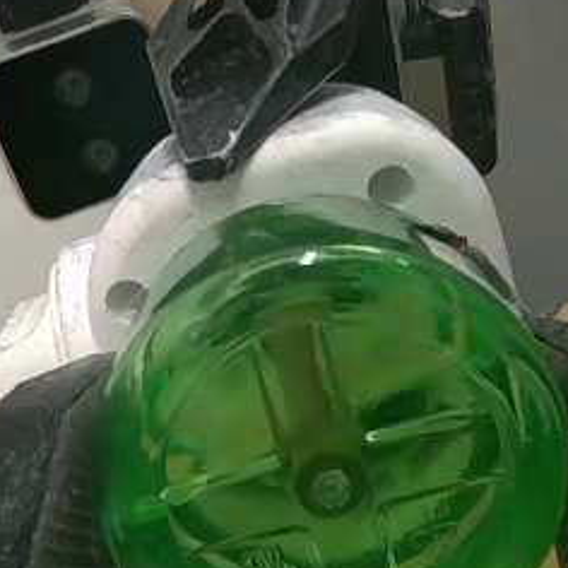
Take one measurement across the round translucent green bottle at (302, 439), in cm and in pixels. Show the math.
Real size ≈ 4.3 cm
Edges: (104, 439), (566, 439)
Size in the image = 566 − 104 = 462 px
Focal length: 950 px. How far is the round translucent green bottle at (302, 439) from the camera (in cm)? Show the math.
Depth = focal length × real size / size in the image = 950 × 4.3 / 462 = 8.8 cm
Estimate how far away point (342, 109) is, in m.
0.115
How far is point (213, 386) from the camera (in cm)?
8.9
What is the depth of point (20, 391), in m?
0.094
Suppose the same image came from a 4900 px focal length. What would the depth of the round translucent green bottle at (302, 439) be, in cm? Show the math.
Depth = focal length × real size / size in the image = 4900 × 4.3 / 462 = 45.6 cm
